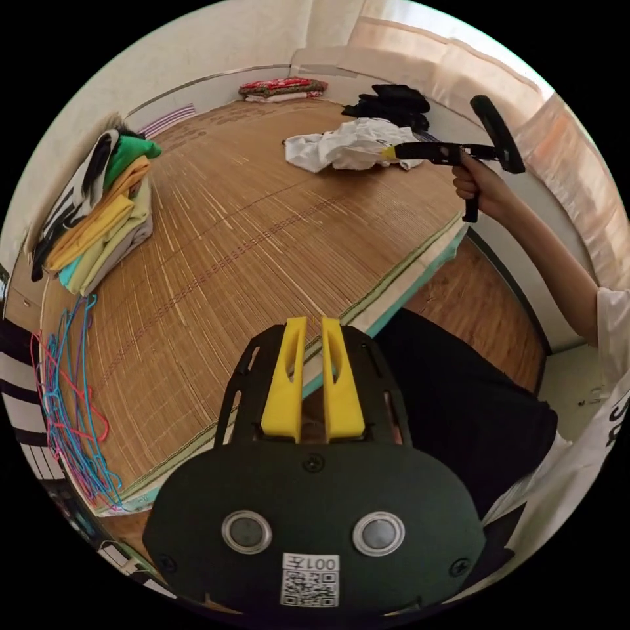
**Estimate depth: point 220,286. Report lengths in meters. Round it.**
Point 220,286 sits 0.23 m from the camera.

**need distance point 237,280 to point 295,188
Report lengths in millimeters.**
The vector from point 237,280 to point 295,188 has a length of 234 mm.

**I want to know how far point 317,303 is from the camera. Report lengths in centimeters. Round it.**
Relative to the camera, point 317,303 sits at a depth of 23 cm.

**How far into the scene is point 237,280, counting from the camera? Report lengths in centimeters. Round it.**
Point 237,280 has a depth from the camera of 24 cm.

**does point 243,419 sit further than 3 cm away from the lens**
yes

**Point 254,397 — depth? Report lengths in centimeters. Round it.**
Point 254,397 has a depth from the camera of 7 cm.

